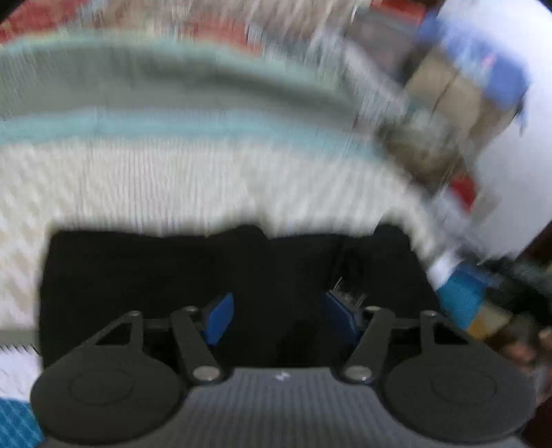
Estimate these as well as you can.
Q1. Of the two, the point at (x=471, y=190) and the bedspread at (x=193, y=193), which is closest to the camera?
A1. The bedspread at (x=193, y=193).

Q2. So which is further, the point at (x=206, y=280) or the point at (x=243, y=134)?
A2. The point at (x=243, y=134).

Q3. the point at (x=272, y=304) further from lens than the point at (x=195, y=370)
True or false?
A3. True.

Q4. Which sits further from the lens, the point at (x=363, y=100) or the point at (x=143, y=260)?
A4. The point at (x=363, y=100).

